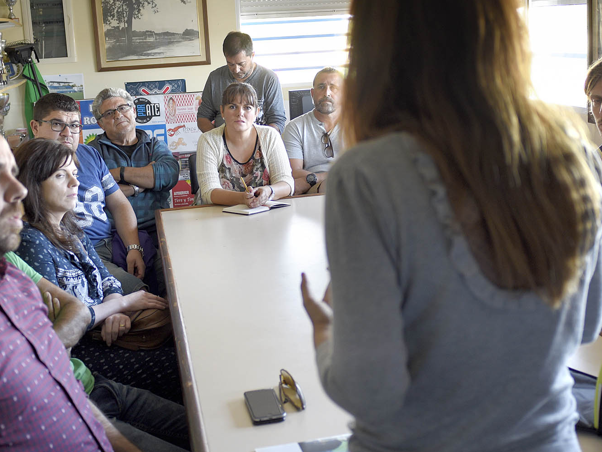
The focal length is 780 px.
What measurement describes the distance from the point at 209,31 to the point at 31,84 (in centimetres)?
148

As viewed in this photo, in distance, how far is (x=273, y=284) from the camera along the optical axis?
2.40 meters

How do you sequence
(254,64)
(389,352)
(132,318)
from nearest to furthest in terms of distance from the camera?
(389,352)
(132,318)
(254,64)

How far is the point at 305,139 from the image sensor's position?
421cm

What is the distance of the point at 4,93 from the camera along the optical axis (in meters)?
5.14

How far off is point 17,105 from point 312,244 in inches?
169

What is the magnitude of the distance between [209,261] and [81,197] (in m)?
0.87

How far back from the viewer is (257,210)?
11.4 ft

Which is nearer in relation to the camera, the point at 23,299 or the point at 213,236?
the point at 23,299

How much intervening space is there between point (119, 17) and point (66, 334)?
4.58 m

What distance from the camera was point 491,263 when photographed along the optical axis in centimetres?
86

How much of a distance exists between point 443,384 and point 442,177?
25 centimetres

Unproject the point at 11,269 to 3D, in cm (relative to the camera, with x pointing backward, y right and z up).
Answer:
(-159, -59, -9)

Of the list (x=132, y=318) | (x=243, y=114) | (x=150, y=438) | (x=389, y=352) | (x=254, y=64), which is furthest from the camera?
(x=254, y=64)

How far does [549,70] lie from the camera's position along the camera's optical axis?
4.51m

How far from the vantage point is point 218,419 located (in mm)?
1543

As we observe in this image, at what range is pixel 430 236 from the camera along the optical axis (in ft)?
2.79

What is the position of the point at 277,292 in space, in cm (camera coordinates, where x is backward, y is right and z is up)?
(-233, -7, -20)

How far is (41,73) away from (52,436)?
529 cm

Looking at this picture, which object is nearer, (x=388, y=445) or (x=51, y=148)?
(x=388, y=445)

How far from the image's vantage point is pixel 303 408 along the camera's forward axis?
1.55 metres

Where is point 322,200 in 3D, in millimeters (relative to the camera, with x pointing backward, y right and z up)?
(-3733, 105, 121)

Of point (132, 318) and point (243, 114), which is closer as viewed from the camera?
point (132, 318)
